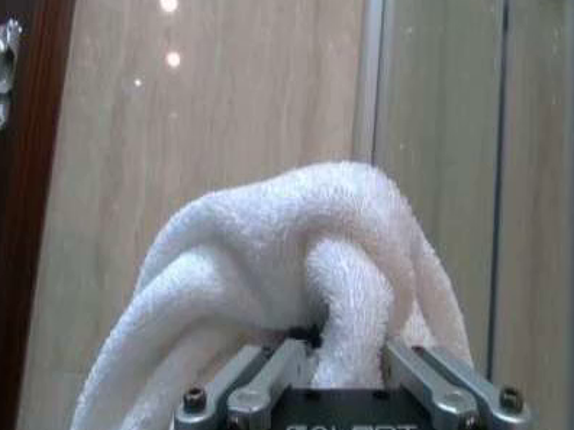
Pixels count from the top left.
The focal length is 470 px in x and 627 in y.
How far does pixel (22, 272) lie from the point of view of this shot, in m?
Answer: About 0.762m
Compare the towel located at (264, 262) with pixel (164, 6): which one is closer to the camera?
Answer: The towel located at (264, 262)
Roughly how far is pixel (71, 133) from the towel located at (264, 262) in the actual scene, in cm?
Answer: About 70.3cm
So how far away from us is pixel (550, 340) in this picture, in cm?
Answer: About 45.2cm
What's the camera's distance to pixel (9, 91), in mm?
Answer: About 871mm
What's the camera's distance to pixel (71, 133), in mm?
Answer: About 808mm
